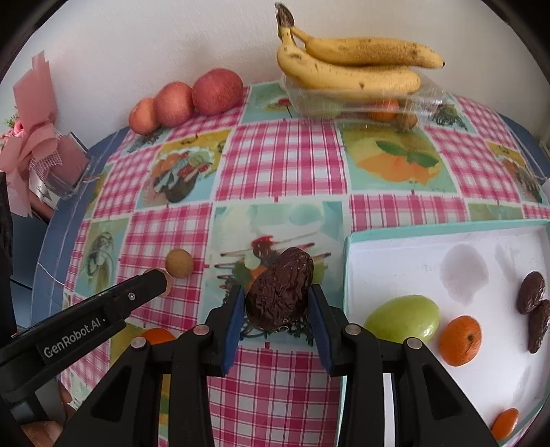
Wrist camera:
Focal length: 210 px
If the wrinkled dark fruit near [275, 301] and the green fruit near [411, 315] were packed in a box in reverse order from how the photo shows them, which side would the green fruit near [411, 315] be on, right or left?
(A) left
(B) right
A
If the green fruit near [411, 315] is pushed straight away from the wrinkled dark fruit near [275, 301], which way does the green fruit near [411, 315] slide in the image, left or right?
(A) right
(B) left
A
